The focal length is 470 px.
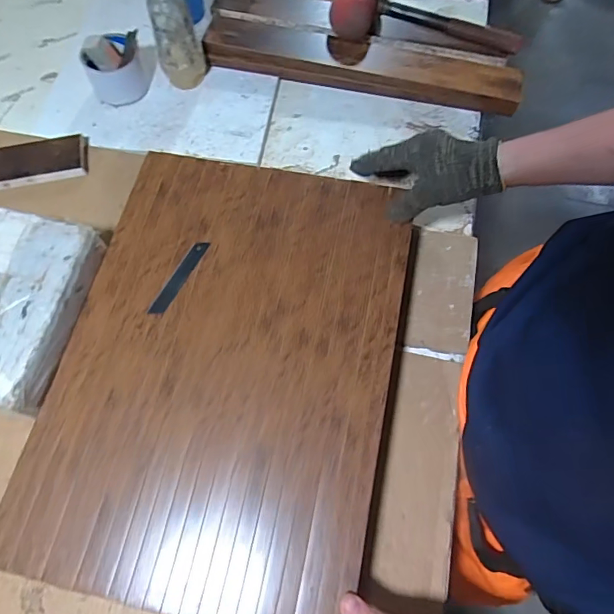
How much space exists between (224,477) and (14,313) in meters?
0.26

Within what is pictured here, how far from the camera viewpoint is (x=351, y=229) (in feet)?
1.71

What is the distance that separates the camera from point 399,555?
0.45m

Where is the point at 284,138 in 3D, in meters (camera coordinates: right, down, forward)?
(-0.032, -0.240, 0.669)

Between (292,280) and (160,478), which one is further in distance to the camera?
(292,280)

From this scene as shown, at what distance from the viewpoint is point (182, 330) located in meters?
0.48

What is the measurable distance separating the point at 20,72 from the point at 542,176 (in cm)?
75.4

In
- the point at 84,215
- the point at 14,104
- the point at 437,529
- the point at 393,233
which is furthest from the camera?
the point at 14,104

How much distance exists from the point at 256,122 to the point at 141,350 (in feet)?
1.25

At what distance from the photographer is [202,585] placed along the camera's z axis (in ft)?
1.29

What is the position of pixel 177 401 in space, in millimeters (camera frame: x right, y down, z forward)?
(-125, 92, 446)

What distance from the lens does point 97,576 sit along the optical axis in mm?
393

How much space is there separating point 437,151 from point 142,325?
1.153 ft

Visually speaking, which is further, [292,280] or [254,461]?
[292,280]

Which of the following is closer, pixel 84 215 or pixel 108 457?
pixel 108 457

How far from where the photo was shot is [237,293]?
0.49 m

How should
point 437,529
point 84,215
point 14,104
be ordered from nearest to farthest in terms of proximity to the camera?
point 437,529 → point 84,215 → point 14,104

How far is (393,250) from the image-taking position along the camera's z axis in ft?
1.68

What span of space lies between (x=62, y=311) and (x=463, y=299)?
437 mm

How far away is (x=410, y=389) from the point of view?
51.0 centimetres

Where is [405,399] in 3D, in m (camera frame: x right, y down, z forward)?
(0.107, 0.101, 0.504)

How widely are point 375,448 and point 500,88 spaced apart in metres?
0.53

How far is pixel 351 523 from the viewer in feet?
1.32
